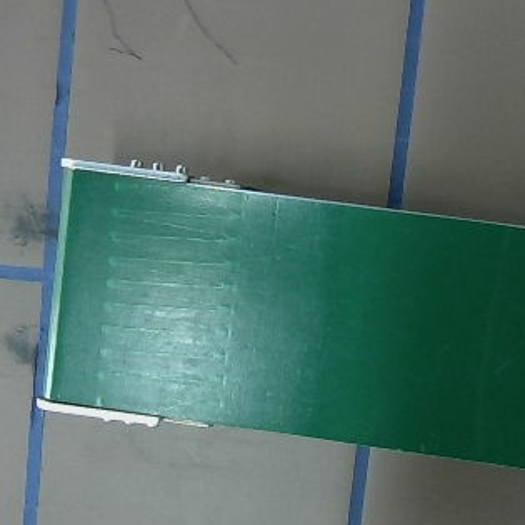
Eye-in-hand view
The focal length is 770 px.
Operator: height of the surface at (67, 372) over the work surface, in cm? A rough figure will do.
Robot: Its height is 7 centimeters.
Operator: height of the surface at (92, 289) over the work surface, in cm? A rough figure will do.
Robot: Its height is 7 centimeters.
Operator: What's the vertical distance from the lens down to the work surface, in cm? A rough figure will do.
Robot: The camera is at 55 centimeters.
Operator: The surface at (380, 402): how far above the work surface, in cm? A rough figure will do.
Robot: Its height is 7 centimeters.
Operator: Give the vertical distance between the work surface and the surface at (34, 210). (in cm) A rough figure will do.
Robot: It's 0 centimeters up.
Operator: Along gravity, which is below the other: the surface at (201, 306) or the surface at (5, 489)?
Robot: It's the surface at (5, 489).
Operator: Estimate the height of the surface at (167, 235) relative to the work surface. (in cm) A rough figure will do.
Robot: Its height is 7 centimeters.
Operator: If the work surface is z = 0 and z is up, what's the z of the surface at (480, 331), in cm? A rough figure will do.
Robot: Its height is 7 centimeters.
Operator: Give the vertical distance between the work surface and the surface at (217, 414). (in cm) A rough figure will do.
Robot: It's 7 centimeters up.
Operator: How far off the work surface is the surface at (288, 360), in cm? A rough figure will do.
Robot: It's 7 centimeters up.
